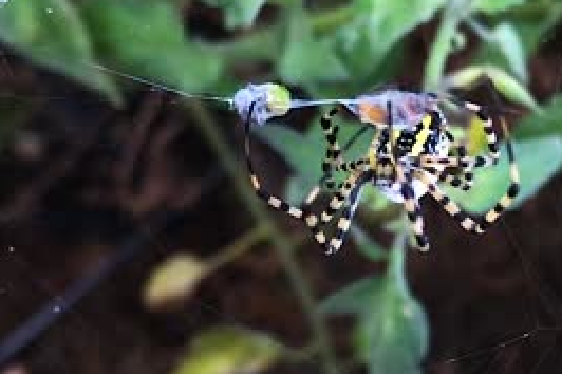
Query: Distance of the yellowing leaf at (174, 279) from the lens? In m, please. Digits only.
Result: 0.411
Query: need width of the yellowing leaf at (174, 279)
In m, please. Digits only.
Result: 0.010
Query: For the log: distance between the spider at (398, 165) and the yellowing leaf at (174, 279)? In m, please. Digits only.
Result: 0.082
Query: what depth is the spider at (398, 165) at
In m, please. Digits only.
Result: 0.357
